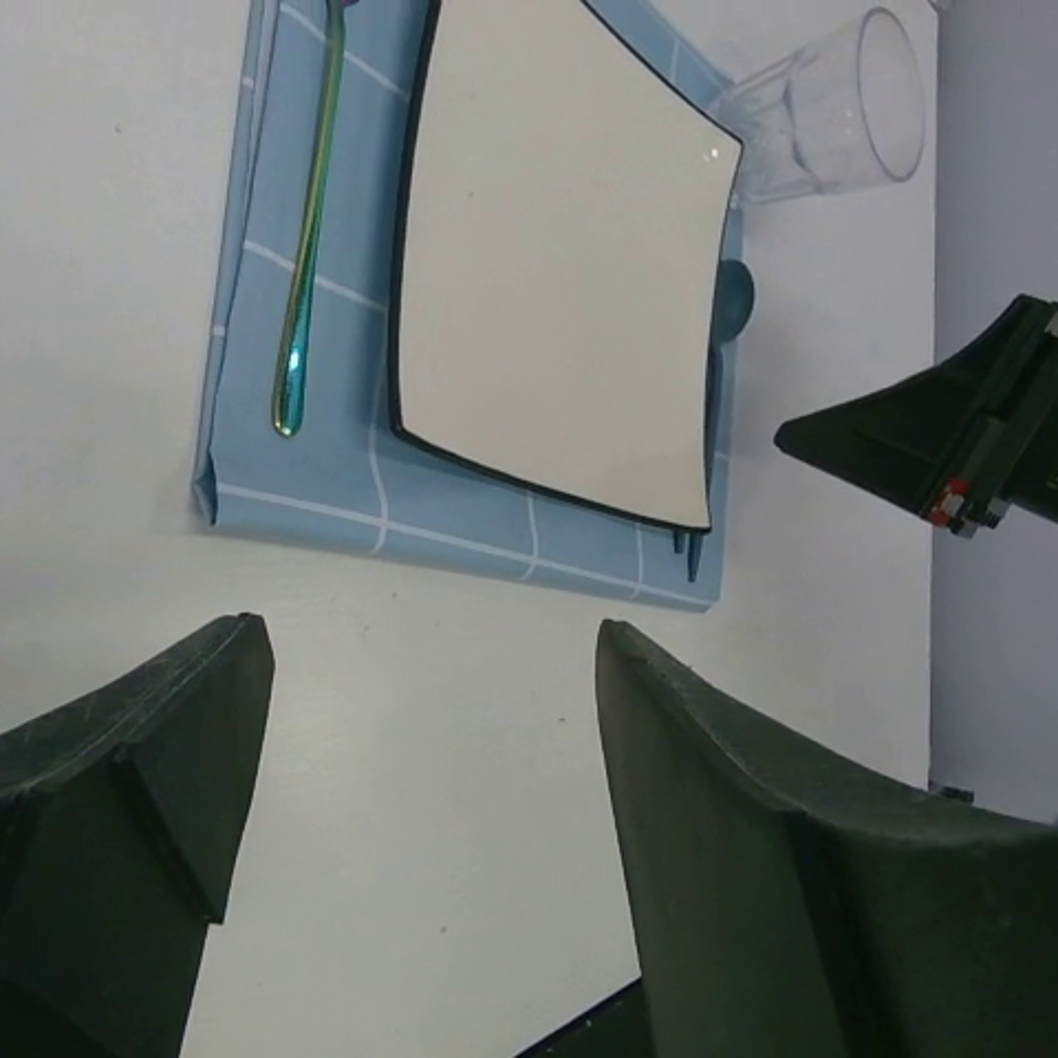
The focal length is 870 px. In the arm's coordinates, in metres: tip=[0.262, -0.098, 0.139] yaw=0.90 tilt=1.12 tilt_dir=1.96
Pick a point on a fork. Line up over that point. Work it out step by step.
Fork: pixel (309, 245)
Going straight down, the gripper lands at: (109, 594)
Error right in the image ~ 0.064 m
Error up in the image ~ 0.116 m
Image right, in the arm's axes = (cos(yaw), sin(yaw)) = (cos(0.90), sin(0.90)) = (0.622, 0.783)
Image up, in the arm's axes = (-sin(yaw), cos(yaw)) = (-0.783, 0.622)
Move = error right * image right + error up * image up = 0.064 * (0.622, 0.783) + 0.116 * (-0.783, 0.622) = (-0.051, 0.122) m
Goal = tip + move = (0.262, -0.098) + (-0.051, 0.122) = (0.211, 0.024) m
Length of the move = sqrt((-0.051)**2 + 0.122**2) = 0.132 m
Lined up to begin with (within 0.02 m)? 0.132 >= 0.02, so no
